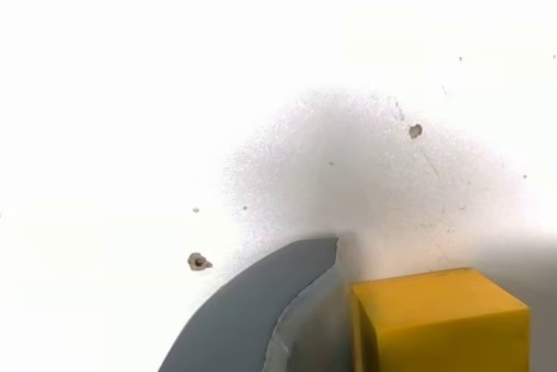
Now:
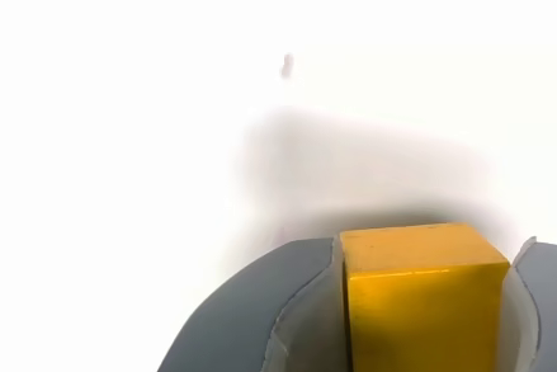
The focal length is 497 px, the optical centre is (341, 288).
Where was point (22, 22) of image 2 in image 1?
out of view
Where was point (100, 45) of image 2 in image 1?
out of view
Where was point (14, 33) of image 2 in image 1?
out of view
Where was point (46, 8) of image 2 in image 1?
out of view
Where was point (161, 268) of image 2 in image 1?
out of view
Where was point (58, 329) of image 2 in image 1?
out of view
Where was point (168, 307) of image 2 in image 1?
out of view
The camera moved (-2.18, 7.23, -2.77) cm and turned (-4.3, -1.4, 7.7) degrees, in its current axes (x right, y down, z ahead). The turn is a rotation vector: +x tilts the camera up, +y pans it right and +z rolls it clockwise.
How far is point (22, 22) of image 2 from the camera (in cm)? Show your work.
Same point in image 1: out of view, so can't triangulate
Depth by eye ≈ 16.1 cm
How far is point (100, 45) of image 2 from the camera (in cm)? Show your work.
Same point in image 1: out of view, so can't triangulate
Depth by eye ≈ 16.7 cm
